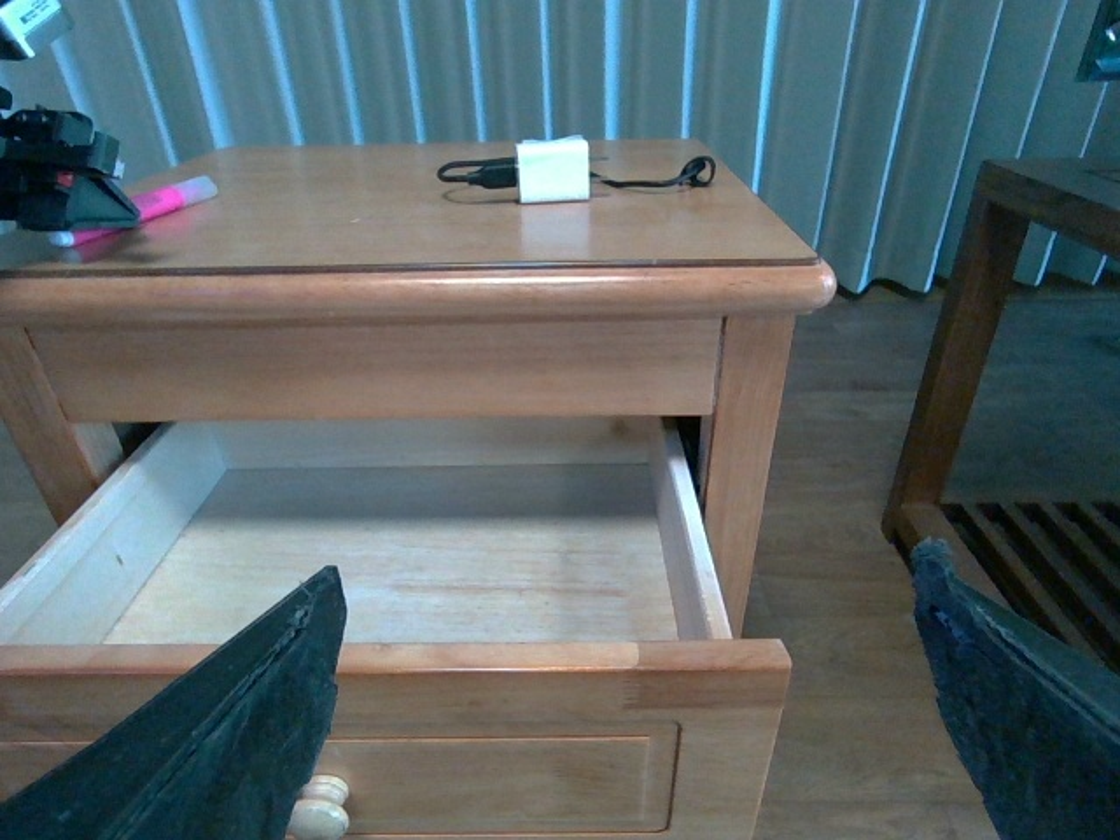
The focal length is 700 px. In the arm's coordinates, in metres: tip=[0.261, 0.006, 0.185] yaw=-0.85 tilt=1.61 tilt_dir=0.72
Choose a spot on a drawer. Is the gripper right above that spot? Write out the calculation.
Drawer: at (405, 662)
Going straight down, the gripper lands: below the image
Error right in the image ≈ -0.068 m
Error up in the image ≈ 0.105 m
Image right, in the arm's axes = (cos(yaw), sin(yaw)) = (cos(-0.85), sin(-0.85)) = (0.660, -0.751)
Image up, in the arm's axes = (-sin(yaw), cos(yaw)) = (0.751, 0.660)
Move = error right · image right + error up · image up = -0.068 · (0.660, -0.751) + 0.105 · (0.751, 0.660) = (0.034, 0.120) m
Target = tip + move = (0.261, 0.006) + (0.034, 0.120) = (0.295, 0.126) m
Length of the move = √(0.034² + 0.120²) = 0.125 m
Lined up (within 0.02 m)? 0.125 ≥ 0.02, so no
